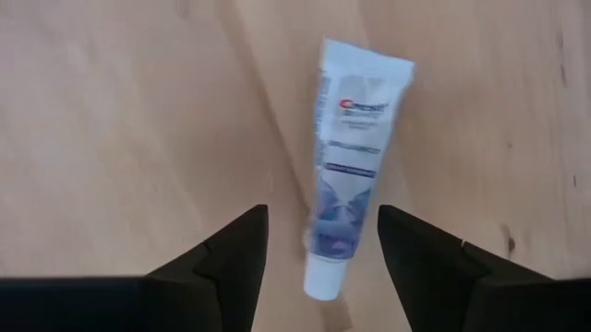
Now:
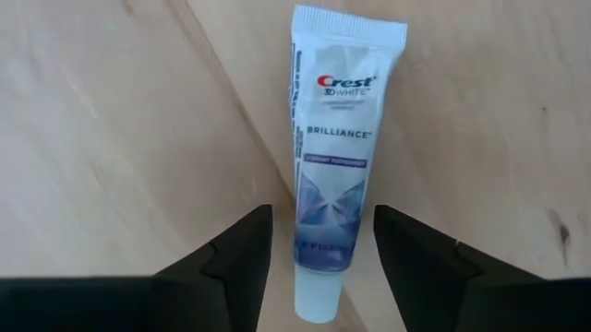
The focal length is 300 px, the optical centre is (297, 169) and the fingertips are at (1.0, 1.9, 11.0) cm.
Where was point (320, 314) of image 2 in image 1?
[325, 293]
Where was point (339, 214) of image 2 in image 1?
[350, 213]
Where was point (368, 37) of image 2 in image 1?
[384, 71]
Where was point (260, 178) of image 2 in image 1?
[277, 175]
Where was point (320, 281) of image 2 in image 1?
[327, 267]
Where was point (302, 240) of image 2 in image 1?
[319, 232]
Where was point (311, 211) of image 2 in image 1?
[328, 209]
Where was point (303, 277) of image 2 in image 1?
[314, 262]
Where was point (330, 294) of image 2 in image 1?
[334, 278]
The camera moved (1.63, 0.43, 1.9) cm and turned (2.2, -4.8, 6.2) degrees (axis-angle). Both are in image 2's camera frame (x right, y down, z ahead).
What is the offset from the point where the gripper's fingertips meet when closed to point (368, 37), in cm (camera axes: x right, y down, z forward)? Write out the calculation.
In image 1: (384, 71)
Lens distortion: small
With the camera's turn undone = (384, 71) rotated by (-2.2, 4.8, -6.2) degrees = (400, 71)
Parallax in y = 71 − 37 = 34 px
Pixels from centre = 71 − 169 = -98 px
Depth = (focal length × move down − pixels from centre × move ahead) / parallax = (300 × 0.43 − (-98) × 1.9) / 34 = (129 − (-186.2)) / 34 = 315.2 / 34 = 9.3 cm
Right of the camera = (x − centre x) × depth / focal length = (368 − 297) × 9.3 / 300 = 2.2 cm
Down from the camera = (y − centre y) × depth / focal length = (37 − 169) × 9.3 / 300 = -4.1 cm
Offset = (right, down, depth) − fingertips = (2.2, -4.1, 9.3) − (1.0, 1.9, 11.0) = (1.2, -6.0, -1.7) cm
Between the fingers? no
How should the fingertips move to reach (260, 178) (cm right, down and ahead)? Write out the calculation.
In image 1: (277, 175)
Lens distortion: small
With the camera's turn undone = (277, 175) rotated by (-2.2, 4.8, -6.2) degrees = (303, 187)
Parallax in x = 303 − 260 = 43 px
Pixels from centre = 303 − 297 = 6 px
Depth = (focal length × move right − pixels from centre × move ahead) / parallax = (300 × 1.63 − 6 × 1.9) / 43 = (489 − 11.4) / 43 = 477.6 / 43 = 11.1 cm
Right of the camera = (x − centre x) × depth / focal length = (260 − 297) × 11.1 / 300 = -1.4 cm
Down from the camera = (y − centre y) × depth / focal length = (178 − 169) × 11.1 / 300 = 0.3 cm
Offset = (right, down, depth) − fingertips = (-1.4, 0.3, 11.1) − (1.0, 1.9, 11.0) = (-2.4, -1.6, 0.1) cm
Between the fingers? maybe
